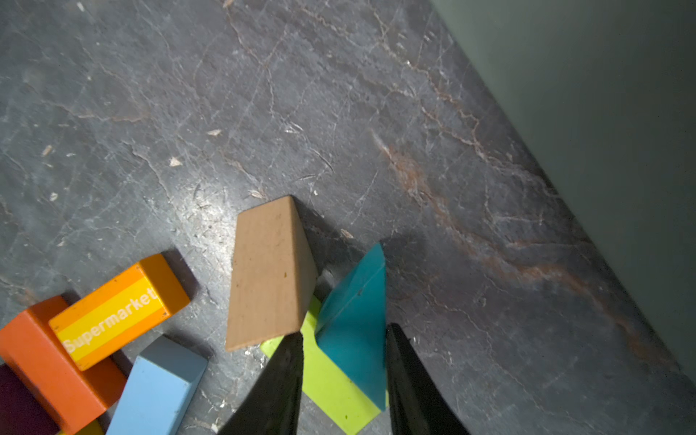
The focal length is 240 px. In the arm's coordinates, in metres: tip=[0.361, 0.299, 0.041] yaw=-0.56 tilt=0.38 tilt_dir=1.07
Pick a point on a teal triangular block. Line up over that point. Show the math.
Teal triangular block: pixel (351, 325)
Going straight down, the gripper lands at: (343, 349)
Error right in the image: about 0.003 m
Error up in the image: about 0.011 m
Image right, in the arm's axes = (cos(yaw), sin(yaw)) = (cos(-0.56), sin(-0.56)) = (0.847, -0.531)
Image up, in the arm's axes = (-sin(yaw), cos(yaw)) = (0.531, 0.847)
Move = error right * image right + error up * image up = 0.003 * (0.847, -0.531) + 0.011 * (0.531, 0.847) = (0.008, 0.008) m
Target = tip + move = (0.361, 0.299) + (0.008, 0.008) = (0.369, 0.307) m
Distance to move = sqrt(0.008^2 + 0.008^2) = 0.011 m
Lined up before the move (within 0.02 m)? 0.011 < 0.02, so yes
